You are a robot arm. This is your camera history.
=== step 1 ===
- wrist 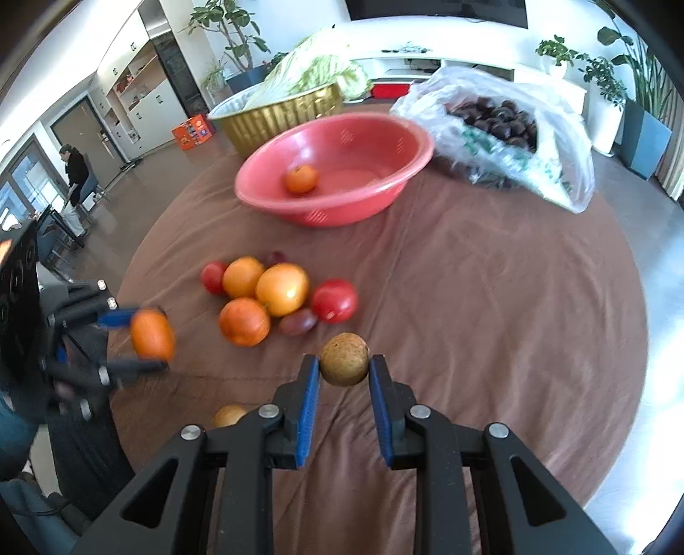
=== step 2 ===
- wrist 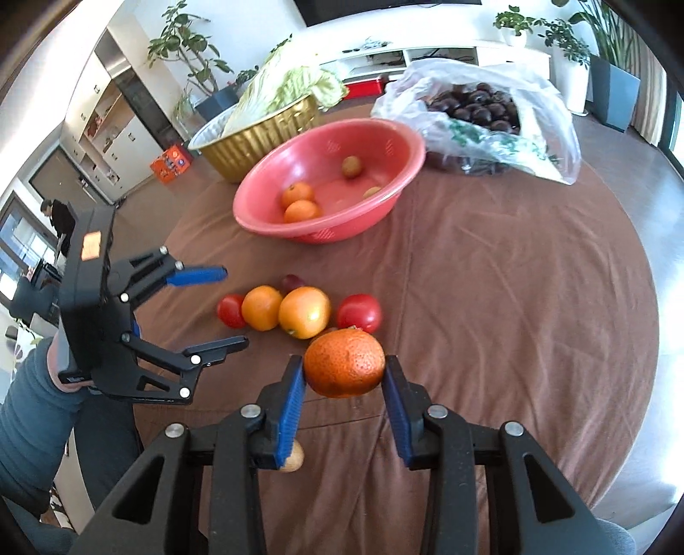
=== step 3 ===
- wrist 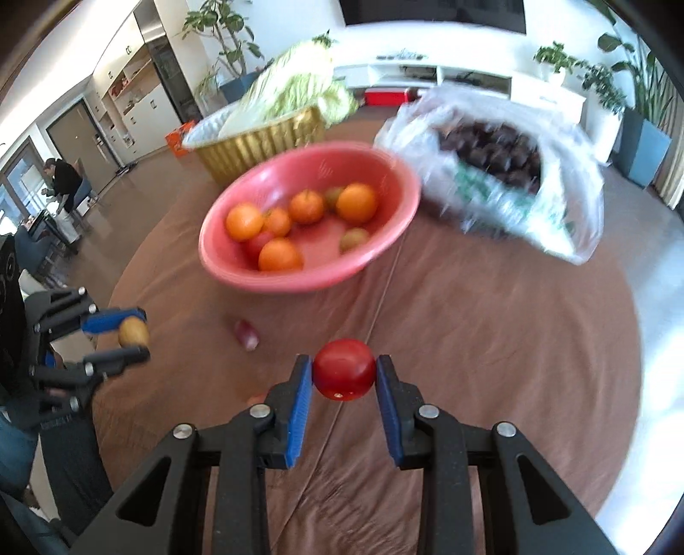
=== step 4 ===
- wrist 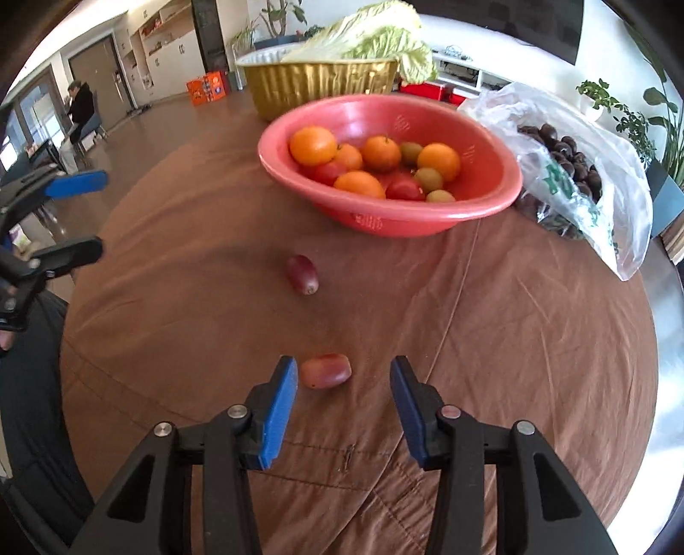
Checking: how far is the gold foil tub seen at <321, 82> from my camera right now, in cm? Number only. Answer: 22.4
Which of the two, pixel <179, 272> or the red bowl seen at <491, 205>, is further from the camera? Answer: pixel <179, 272>
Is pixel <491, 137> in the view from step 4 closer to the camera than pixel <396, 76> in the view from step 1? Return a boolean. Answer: True
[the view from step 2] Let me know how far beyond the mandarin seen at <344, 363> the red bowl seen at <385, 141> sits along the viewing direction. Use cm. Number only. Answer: 14.4
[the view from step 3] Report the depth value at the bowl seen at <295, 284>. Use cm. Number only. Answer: 15.5
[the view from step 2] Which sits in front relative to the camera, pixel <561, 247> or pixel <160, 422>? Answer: pixel <561, 247>
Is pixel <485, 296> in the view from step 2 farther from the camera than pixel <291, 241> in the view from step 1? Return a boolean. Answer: False
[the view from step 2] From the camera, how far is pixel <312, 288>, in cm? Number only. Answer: 18.9
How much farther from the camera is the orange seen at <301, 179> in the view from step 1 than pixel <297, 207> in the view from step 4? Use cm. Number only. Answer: 6.1
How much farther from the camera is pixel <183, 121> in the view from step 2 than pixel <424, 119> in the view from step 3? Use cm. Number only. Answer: 167.4
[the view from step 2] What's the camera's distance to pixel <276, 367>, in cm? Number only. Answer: 19.7
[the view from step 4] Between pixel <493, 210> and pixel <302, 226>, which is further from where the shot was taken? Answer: pixel <302, 226>
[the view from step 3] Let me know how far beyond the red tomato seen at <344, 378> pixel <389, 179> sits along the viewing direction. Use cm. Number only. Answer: 11.0
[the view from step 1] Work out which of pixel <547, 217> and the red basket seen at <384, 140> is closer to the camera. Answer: pixel <547, 217>
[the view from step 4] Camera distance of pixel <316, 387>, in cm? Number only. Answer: 12.3
